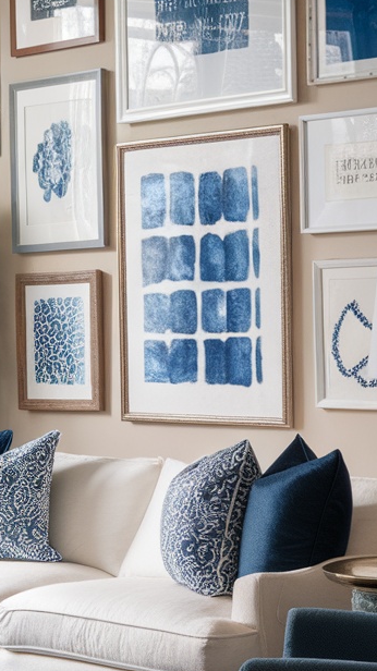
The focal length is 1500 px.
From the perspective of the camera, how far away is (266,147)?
16.7ft

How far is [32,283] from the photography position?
584 centimetres

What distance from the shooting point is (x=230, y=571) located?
4.17m

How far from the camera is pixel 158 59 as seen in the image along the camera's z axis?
5404mm

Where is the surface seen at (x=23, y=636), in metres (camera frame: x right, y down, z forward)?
(-0.47, 0.86, 4.25)

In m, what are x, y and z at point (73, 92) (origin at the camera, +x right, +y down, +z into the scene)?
(-0.43, -0.92, 5.70)

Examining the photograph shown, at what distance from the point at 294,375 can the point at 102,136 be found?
1.25 m

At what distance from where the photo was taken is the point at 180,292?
211 inches

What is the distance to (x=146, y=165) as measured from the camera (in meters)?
5.46

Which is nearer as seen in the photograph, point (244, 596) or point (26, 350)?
point (244, 596)

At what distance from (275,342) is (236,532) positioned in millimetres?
1032

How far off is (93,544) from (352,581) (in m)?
1.56

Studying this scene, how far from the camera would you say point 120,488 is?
493cm

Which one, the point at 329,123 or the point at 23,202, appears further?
the point at 23,202

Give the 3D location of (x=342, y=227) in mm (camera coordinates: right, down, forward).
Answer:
(497, -349, 4858)

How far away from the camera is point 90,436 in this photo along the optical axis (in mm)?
5672

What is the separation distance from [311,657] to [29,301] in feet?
10.1

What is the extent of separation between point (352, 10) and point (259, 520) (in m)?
1.75

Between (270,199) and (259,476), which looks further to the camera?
(270,199)

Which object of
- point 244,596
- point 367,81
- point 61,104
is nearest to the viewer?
point 244,596

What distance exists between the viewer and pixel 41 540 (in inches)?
192

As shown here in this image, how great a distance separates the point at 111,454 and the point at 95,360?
361mm

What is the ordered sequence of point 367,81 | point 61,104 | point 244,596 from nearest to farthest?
1. point 244,596
2. point 367,81
3. point 61,104
